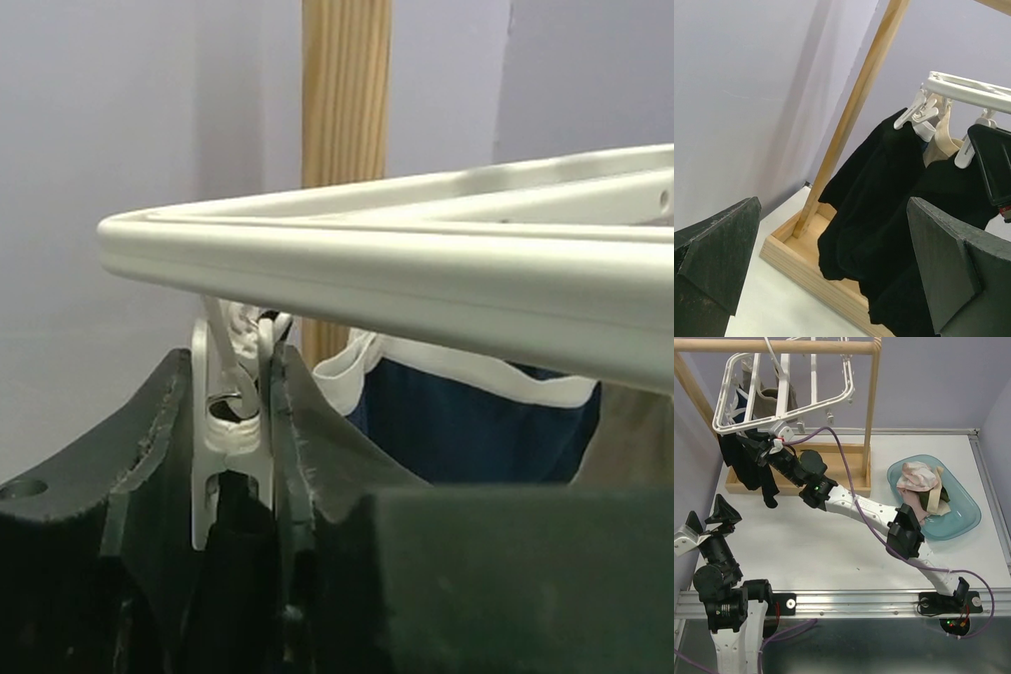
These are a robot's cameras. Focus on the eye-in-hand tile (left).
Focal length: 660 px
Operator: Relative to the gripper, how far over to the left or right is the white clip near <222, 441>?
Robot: 0.1 inches left.
